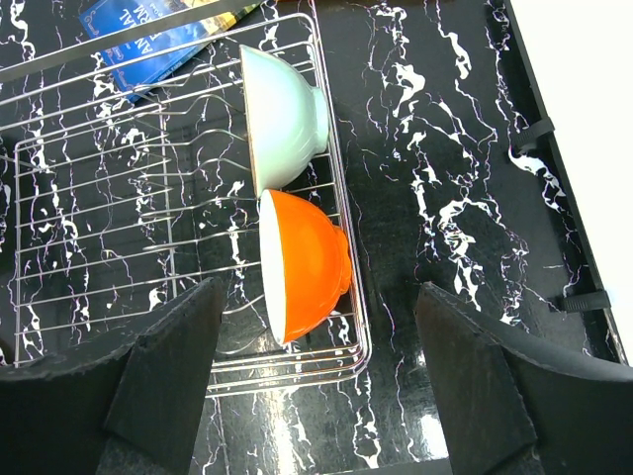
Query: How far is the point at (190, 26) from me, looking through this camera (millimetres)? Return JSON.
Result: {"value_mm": 441}
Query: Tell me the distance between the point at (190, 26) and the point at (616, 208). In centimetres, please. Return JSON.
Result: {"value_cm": 46.1}
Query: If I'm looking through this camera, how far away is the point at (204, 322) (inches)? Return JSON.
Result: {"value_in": 5.0}
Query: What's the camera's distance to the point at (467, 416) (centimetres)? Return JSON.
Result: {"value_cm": 9.8}
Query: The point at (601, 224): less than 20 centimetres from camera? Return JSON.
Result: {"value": false}
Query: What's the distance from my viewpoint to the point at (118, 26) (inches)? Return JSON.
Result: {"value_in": 18.3}
